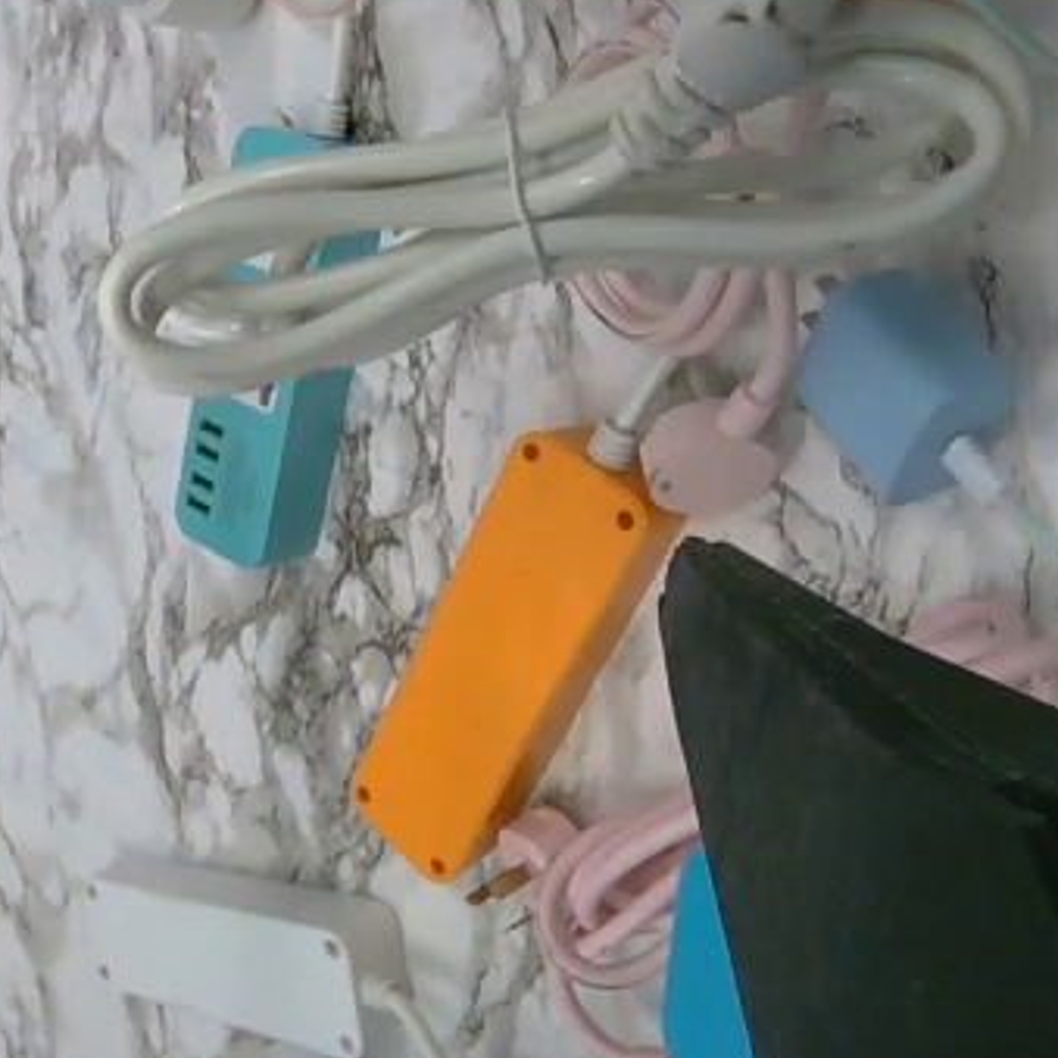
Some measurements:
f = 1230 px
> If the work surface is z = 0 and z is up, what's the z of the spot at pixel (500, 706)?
Its height is 3.2 cm.
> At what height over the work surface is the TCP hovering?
I'd estimate 23.7 cm.
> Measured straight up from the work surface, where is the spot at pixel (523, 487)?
Its height is 3.0 cm.
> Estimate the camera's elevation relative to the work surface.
The camera is at 34.5 cm.
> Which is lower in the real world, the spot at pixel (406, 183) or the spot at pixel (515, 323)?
The spot at pixel (515, 323) is lower.
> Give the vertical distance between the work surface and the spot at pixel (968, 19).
It's 10.1 cm up.
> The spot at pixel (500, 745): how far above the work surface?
It's 3.2 cm up.
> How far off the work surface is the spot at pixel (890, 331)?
Its height is 2.7 cm.
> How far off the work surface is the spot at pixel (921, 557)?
It's 0.0 cm up.
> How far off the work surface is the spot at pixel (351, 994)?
It's 3.1 cm up.
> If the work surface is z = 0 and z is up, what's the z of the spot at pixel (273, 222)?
Its height is 17.5 cm.
